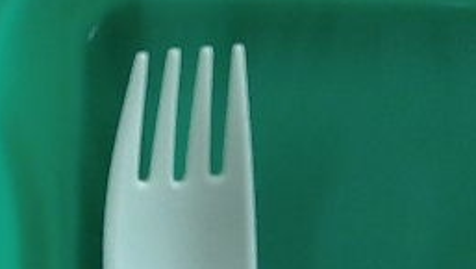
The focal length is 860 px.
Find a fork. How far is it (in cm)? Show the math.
Pixel: (184, 225)
Opposite edges: (104, 263), (256, 263)
Apparent size = 256 − 104 = 152 px
Actual size ≈ 2.6 cm
Distance from the camera = focal length × actual size ÷ apparent size = 860 × 2.6 ÷ 152 = 14.7 cm
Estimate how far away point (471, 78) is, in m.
0.16
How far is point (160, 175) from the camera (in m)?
0.15
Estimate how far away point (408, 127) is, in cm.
16.0
